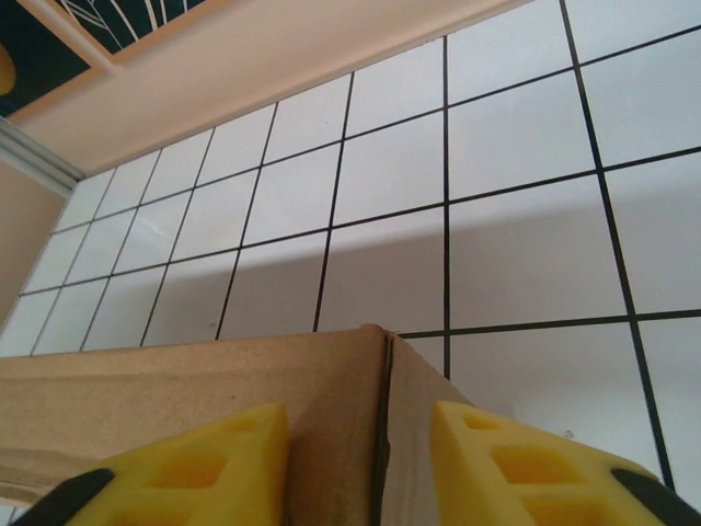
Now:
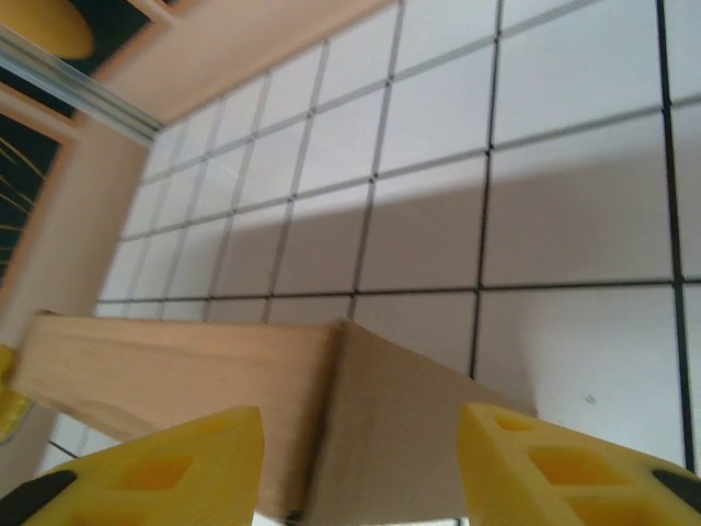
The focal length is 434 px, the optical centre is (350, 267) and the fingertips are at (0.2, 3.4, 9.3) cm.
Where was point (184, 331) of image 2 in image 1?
[166, 354]
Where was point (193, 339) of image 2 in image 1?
[180, 360]
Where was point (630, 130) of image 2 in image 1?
[572, 187]
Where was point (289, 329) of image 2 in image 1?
[320, 335]
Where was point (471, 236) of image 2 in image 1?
[434, 280]
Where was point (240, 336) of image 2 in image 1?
[250, 350]
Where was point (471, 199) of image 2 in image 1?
[432, 246]
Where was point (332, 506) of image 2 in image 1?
out of view
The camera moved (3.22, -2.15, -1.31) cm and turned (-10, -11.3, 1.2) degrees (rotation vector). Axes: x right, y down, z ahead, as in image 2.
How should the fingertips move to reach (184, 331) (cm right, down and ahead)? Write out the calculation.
Match in image 1: (166, 354)
Lens distortion: small
With the camera's turn undone = (166, 354) rotated by (10, 11.3, -1.2) degrees = (264, 277)
Disparity in x = 264 − 184 = 80 px
Pixels from centre = 264 − 350 = -86 px
Depth = (focal length × move right − pixels from centre × move ahead) / disparity = (434 × 3.22 − (-86) × (-1.31)) / 80 = (1397.48 − 112.66) / 80 = 1284.82 / 80 = 16.1 cm
Right of the camera = (x − centre x) × depth / focal length = (184 − 350) × 16.1 / 434 = -6.2 cm
Down from the camera = (y − centre y) × depth / focal length = (331 − 267) × 16.1 / 434 = 2.4 cm
From the fingertips = (right, down, depth) − fingertips = (-6.2, 2.4, 16.1) − (0.2, 3.4, 9.3) = (-6.4, -1.0, 6.8) cm
If I closed now, would that point be between the fingertips? no
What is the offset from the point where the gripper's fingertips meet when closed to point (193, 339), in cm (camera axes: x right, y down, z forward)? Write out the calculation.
Match in image 1: (180, 360)
Lens distortion: small
With the camera's turn undone = (180, 360) rotated by (10, 11.3, -1.2) degrees = (276, 282)
Disparity in x = 276 − 193 = 83 px
Pixels from centre = 276 − 350 = -74 px
Depth = (focal length × move right − pixels from centre × move ahead) / disparity = (434 × 3.22 − (-74) × (-1.31)) / 83 = (1397.48 − 96.94) / 83 = 1300.54 / 83 = 15.7 cm
Right of the camera = (x − centre x) × depth / focal length = (193 − 350) × 15.7 / 434 = -5.7 cm
Down from the camera = (y − centre y) × depth / focal length = (339 − 267) × 15.7 / 434 = 2.6 cm
From the fingertips = (right, down, depth) − fingertips = (-5.7, 2.6, 15.7) − (0.2, 3.4, 9.3) = (-5.9, -0.8, 6.4) cm
If I closed now, would that point be between the fingertips? no
